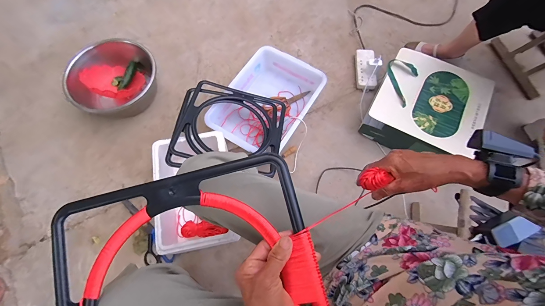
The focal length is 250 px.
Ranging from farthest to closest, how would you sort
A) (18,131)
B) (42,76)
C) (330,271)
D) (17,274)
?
(42,76)
(18,131)
(17,274)
(330,271)

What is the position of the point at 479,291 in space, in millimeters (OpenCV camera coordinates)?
(176, 118, 209)

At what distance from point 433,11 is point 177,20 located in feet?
4.093

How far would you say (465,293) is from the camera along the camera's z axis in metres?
0.215

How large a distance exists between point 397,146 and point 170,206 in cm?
81.7

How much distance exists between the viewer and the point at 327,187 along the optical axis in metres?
0.876

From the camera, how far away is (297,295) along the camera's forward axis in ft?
1.043

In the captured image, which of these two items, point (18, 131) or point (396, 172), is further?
point (18, 131)

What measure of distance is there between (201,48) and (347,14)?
0.725m

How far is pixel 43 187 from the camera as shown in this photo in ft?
2.769

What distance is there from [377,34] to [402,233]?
42.00 inches

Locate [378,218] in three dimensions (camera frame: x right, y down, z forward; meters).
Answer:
(0.178, 0.111, 0.413)

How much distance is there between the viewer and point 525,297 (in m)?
0.188

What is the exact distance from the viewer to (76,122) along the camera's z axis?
0.955m

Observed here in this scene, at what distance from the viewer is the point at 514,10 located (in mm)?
699

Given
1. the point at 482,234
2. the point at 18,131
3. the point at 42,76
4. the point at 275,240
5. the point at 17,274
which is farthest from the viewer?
the point at 42,76

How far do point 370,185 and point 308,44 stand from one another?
90.1cm

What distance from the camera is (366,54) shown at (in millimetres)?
1071

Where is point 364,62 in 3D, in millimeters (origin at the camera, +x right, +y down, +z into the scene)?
(395, -386, 1054)

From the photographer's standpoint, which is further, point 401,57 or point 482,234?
point 401,57

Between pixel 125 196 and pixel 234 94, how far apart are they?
640 mm

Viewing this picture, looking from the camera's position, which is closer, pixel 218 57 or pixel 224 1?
pixel 218 57

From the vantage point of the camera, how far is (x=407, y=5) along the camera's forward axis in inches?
48.03
